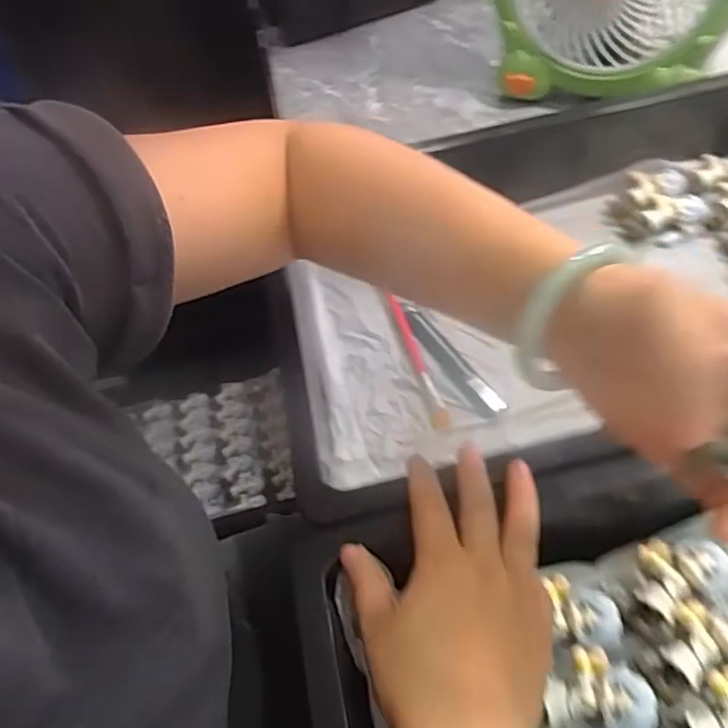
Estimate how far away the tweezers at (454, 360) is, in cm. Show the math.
Edges: (402, 305), (500, 413)
Real span parallel to the image plane ≈ 11.4 cm
Span in the image = √((500 - 402)² + (413 - 305)²) = 146 px
Focal length ≈ 640 px
Depth = focal length · real span / span in the image = 640 · 11.4 / 146 = 50.0 cm
